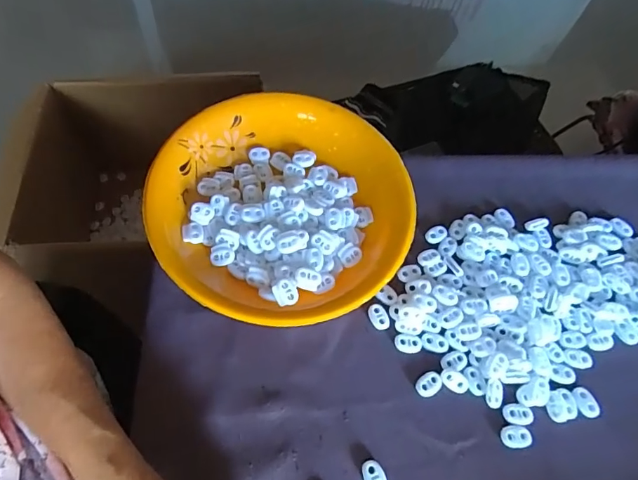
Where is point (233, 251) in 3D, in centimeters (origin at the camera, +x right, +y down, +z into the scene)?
(-7.8, 1.0, 38.9)

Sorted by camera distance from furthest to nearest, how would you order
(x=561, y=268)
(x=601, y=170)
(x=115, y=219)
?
(x=115, y=219), (x=601, y=170), (x=561, y=268)

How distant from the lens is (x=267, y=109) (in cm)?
45.5

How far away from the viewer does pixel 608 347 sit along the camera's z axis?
41.3 cm

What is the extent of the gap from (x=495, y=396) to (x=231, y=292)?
0.230 meters

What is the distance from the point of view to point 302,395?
362 mm

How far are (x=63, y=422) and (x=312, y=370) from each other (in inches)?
7.29

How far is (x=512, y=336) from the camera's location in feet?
1.309

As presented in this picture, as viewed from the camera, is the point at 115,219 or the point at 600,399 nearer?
the point at 600,399

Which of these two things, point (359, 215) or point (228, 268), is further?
point (359, 215)

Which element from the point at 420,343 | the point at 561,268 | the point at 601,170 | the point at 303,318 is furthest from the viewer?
the point at 601,170

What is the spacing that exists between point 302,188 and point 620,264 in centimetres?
30.8

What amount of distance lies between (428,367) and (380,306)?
0.062 meters

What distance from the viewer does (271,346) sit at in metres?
0.376

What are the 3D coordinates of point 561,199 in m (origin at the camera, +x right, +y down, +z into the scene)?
(0.248, -0.044, 0.476)

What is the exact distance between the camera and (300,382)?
0.366m

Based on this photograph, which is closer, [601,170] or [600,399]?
[600,399]

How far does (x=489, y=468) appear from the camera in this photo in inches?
14.12

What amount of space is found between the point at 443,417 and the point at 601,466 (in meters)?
0.121

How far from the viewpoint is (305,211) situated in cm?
41.0

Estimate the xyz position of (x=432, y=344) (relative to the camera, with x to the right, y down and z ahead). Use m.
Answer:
(0.094, 0.087, 0.393)

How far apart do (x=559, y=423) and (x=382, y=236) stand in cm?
19.9

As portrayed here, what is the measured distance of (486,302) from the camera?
0.410m
